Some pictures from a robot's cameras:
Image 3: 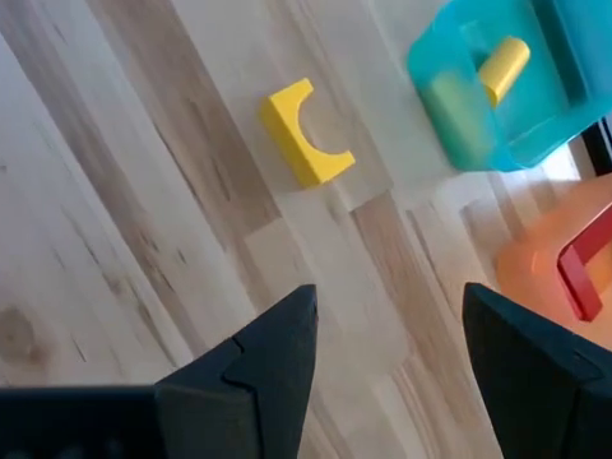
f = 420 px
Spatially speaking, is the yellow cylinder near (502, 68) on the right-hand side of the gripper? Yes.
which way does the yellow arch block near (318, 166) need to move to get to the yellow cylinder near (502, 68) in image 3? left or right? Right.
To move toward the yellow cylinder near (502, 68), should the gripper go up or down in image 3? Up.
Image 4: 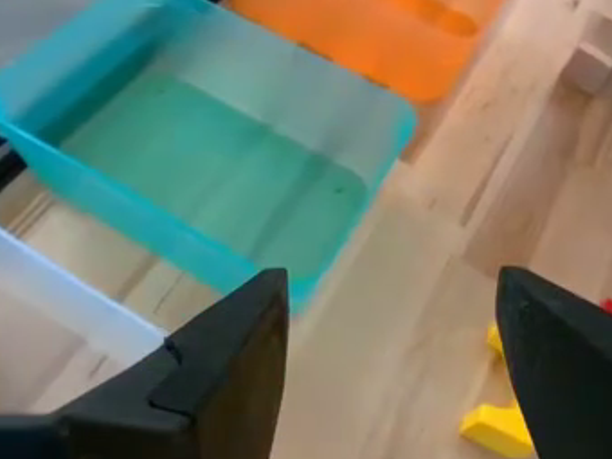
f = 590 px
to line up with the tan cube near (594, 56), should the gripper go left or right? Right.
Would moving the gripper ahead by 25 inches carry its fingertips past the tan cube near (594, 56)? Yes.
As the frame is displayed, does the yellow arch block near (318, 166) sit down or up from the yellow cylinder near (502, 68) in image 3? Down.
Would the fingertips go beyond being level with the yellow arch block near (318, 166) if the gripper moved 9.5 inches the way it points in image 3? Yes.
